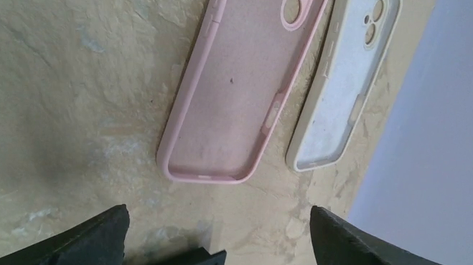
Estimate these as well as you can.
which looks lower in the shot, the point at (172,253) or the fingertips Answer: In the shot, the point at (172,253) appears lower than the fingertips.
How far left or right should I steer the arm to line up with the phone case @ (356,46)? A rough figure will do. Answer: About 105 mm right.
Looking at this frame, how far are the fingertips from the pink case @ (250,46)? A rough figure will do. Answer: The pink case @ (250,46) is 101 mm away.
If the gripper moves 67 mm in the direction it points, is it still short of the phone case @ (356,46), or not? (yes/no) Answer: Yes.
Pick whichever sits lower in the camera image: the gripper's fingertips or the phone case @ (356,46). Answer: The gripper's fingertips are lower in the camera image.
